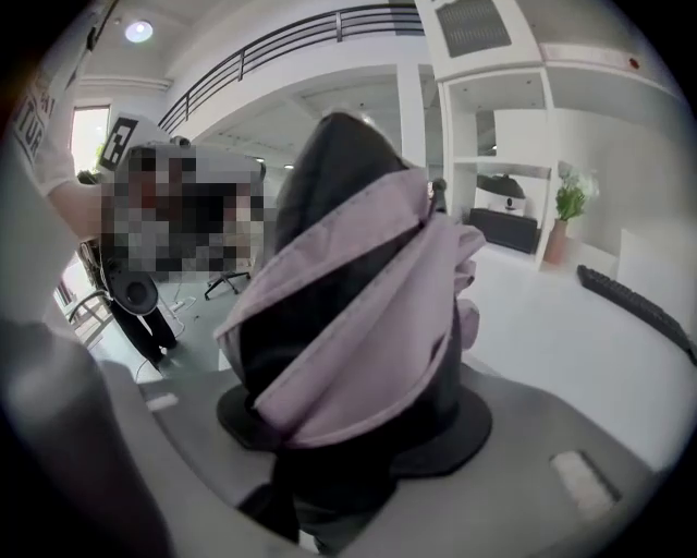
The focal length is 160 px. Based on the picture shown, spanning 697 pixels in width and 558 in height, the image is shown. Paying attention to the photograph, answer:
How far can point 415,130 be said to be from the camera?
1235 mm

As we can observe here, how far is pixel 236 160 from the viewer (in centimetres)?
11.2

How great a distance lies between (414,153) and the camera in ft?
4.43

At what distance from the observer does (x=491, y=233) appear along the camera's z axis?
402 millimetres

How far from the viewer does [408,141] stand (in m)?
1.32

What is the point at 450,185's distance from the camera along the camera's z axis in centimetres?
39.9

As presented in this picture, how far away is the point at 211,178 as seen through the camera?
0.11 meters

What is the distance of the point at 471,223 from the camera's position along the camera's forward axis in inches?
17.67

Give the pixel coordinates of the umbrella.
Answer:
(350, 293)
